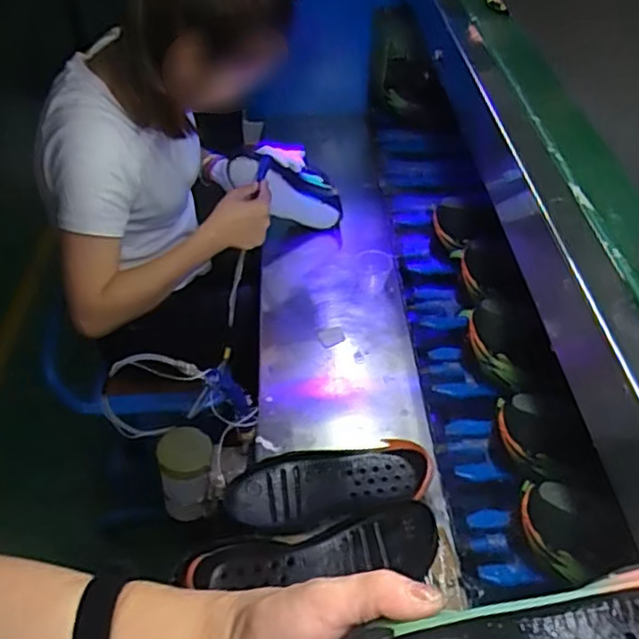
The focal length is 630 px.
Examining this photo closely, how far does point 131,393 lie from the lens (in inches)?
49.47

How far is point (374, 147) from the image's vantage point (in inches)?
67.12

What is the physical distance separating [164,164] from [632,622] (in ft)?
2.81

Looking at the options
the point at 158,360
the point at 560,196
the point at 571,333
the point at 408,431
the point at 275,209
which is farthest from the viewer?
the point at 275,209

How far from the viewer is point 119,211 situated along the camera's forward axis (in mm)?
905

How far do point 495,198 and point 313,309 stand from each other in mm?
415

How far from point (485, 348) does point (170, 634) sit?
0.70m

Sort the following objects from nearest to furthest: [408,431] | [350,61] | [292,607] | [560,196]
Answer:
[292,607], [560,196], [408,431], [350,61]

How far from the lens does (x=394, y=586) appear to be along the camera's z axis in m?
0.31

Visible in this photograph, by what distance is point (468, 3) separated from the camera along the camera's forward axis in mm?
975

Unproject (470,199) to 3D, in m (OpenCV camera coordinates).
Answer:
(0.272, -0.216, 1.124)

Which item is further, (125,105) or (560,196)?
(125,105)

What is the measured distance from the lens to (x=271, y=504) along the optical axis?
30.95 inches

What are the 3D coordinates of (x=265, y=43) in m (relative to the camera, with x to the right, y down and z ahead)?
(-0.073, -0.374, 0.846)

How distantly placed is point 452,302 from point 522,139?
0.49 metres

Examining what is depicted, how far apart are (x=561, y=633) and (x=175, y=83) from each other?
2.679 ft

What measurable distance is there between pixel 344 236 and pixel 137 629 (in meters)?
0.94

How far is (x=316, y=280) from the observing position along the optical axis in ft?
3.73

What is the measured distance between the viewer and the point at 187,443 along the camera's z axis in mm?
884

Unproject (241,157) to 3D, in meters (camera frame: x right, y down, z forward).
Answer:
(-0.133, -0.276, 1.067)

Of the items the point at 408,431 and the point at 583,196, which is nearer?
the point at 583,196

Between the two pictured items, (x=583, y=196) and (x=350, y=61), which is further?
(x=350, y=61)

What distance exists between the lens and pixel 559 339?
1039mm
